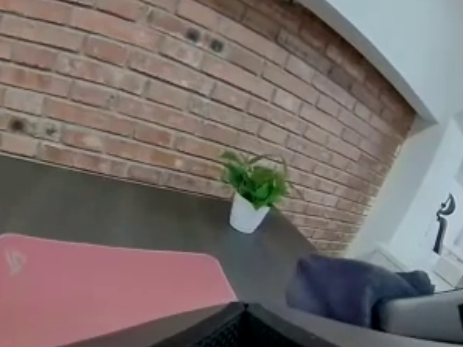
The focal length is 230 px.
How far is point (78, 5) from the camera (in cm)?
40.3
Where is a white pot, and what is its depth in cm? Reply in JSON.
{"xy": [244, 217], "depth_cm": 62.0}
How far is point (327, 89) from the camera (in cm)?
78.6
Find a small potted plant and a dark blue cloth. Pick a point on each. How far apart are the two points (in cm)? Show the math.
Small potted plant: at (261, 187), depth ~ 62.4 cm
Dark blue cloth: at (337, 288), depth ~ 17.0 cm
Gap in the image plane ~ 9.5 cm
Depth gap = 62.4 - 17.0 = 45.4 cm
Total distance = sqrt(gap in the image plane**2 + depth gap**2) = sqrt(9.5**2 + 45.4**2) = 46.4 cm
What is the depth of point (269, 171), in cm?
63.7
